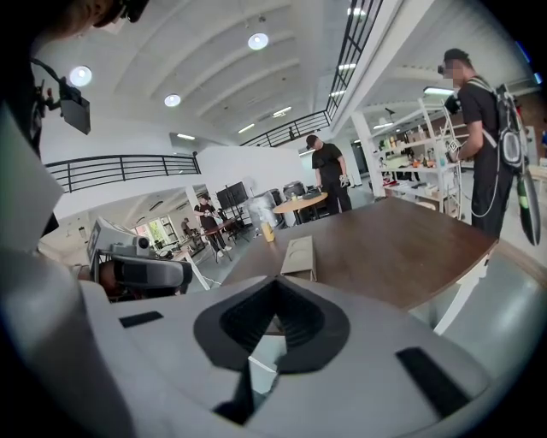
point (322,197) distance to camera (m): 1.88
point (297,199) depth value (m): 2.41
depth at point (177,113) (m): 3.97
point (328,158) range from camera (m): 2.03
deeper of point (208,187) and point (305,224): point (208,187)
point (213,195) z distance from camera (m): 5.05
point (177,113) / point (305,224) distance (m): 7.10
